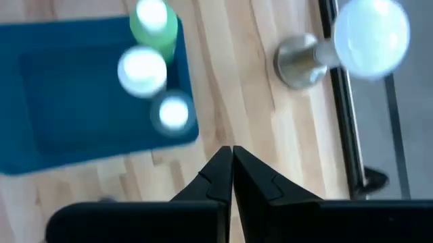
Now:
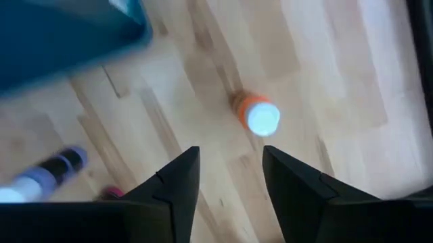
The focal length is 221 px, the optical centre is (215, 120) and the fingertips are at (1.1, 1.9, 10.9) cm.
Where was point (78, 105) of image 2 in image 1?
[123, 169]
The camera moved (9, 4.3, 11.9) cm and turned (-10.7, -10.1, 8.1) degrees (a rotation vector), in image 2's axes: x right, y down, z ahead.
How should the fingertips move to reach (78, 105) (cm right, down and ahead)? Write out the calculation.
Same point in image 1: (123, 169)
Lens distortion: small
Corrected for the turn = (123, 169) rotated by (10.7, 10.1, -8.1) degrees = (172, 134)
Disparity in x = 172 − 78 = 94 px
Pixels from centre = 172 − 215 = -43 px
Depth = (focal length × move right − pixels from centre × move ahead) / disparity = (221 × 9 − (-43) × 11.9) / 94 = (1989 − (-511.7)) / 94 = 2500.7 / 94 = 26.6 cm
Right of the camera ≈ -16.7 cm
Down from the camera ≈ -1.8 cm
From the fingertips = (right, down, depth) − fingertips = (-16.7, -1.8, 26.6) − (1.1, 1.9, 10.9) = (-17.8, -3.7, 15.7) cm
Is that point where the fingertips would close? no
